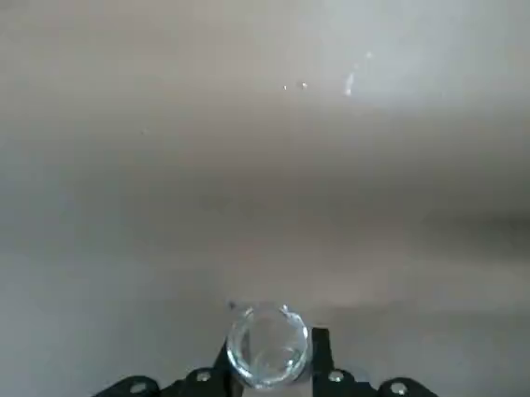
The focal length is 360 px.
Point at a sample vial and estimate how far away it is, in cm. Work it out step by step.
Position in the image: (268, 346)
Edge pixels: (225, 346), (311, 346)
Span in the image = 311 - 225 = 86 px
True span ≈ 3.1 cm
Depth = focal length * true span / span in the image = 360 * 3.1 / 86 = 13.0 cm
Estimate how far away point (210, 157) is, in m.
0.250
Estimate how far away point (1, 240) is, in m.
0.222
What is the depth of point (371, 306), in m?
0.212
